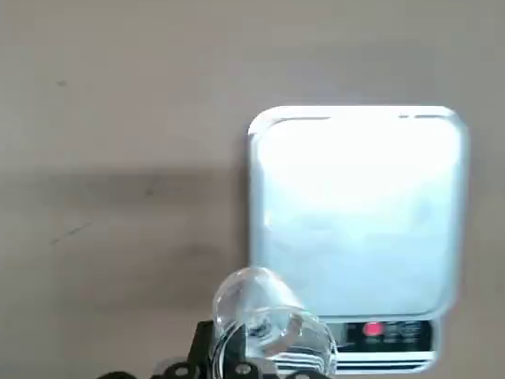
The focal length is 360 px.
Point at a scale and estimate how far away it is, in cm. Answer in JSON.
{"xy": [358, 189], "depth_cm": 24.3}
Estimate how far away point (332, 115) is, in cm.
23.7
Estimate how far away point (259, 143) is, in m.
0.239
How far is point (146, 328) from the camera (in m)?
0.295
